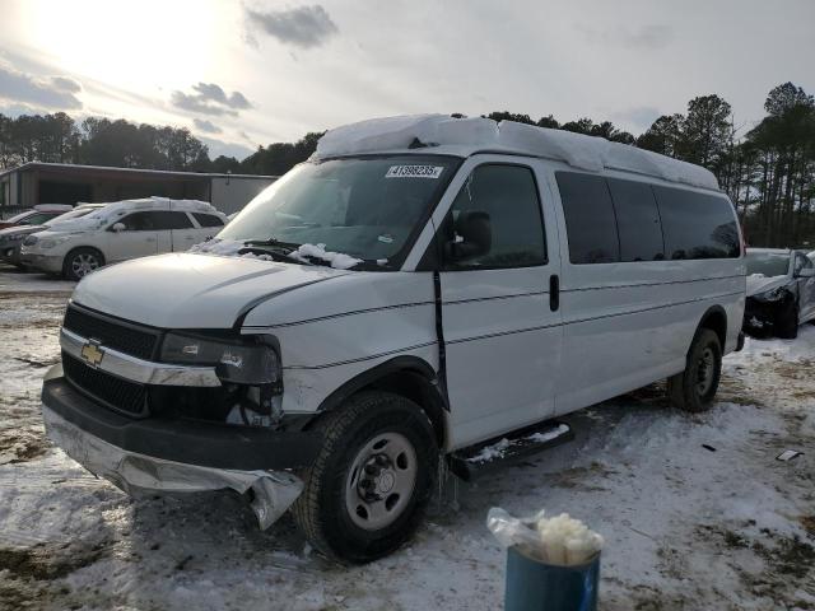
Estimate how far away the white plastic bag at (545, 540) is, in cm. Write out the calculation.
Edge pixels: (488, 530), (603, 544)
Physical span ≈ 38.1 cm
Span in the image = √((603 − 488)² + (544 − 530)²) = 116 px
Focal length ≈ 690 px
Depth = focal length × physical span ÷ span in the image = 690 × 38.1 ÷ 116 = 226.6 cm
